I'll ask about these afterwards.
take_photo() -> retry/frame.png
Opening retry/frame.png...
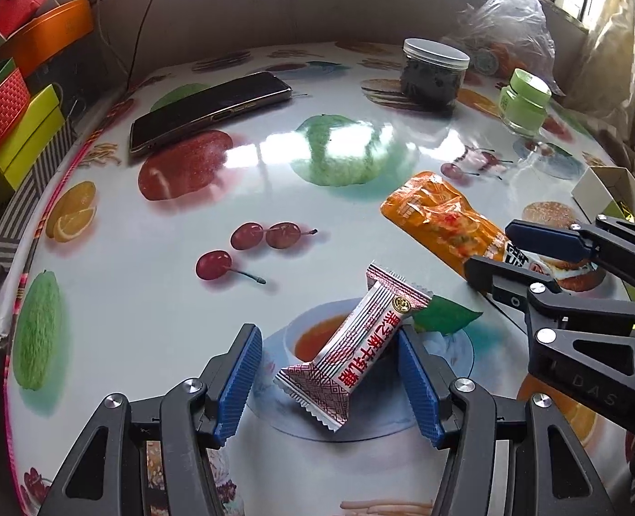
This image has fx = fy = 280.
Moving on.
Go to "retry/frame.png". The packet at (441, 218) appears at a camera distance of 150 millimetres.
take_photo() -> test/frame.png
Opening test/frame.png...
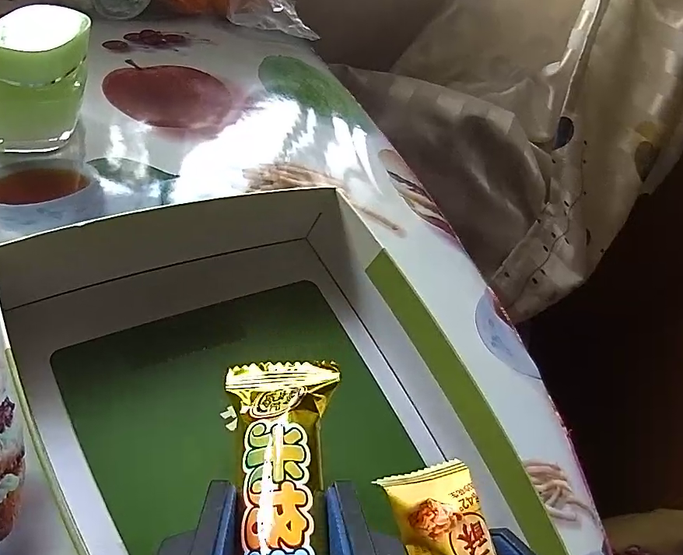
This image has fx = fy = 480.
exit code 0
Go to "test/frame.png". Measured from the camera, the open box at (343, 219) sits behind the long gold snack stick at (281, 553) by 124 millimetres.
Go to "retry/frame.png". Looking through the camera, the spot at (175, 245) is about 154 millimetres away.
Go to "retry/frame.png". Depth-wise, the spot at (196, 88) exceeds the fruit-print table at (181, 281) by 135 millimetres.
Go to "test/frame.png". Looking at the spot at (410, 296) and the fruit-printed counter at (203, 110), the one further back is the fruit-printed counter at (203, 110).
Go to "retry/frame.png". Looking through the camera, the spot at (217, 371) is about 85 millimetres away.
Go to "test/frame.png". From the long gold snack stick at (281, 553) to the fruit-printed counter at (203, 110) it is 259 millimetres.
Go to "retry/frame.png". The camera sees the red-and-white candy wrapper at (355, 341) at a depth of 107 millimetres.
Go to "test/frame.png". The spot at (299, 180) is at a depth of 268 millimetres.
